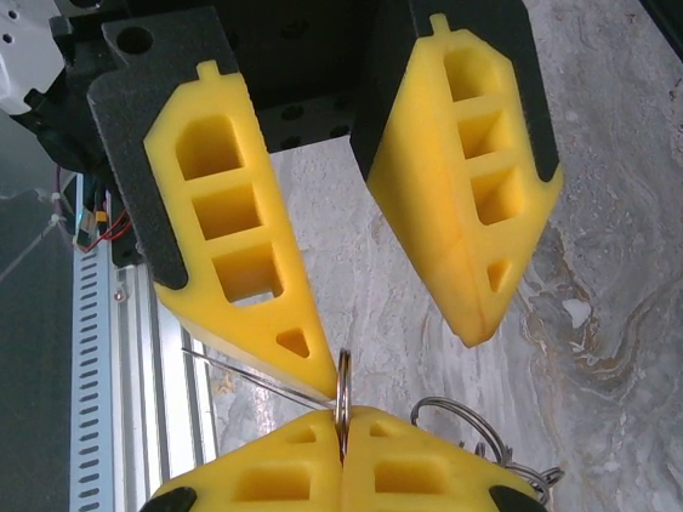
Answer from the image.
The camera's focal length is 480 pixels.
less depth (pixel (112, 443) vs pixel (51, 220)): pixel (112, 443)
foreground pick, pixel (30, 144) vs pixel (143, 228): pixel (143, 228)
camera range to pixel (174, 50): 83 millimetres
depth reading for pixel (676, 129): 390 millimetres
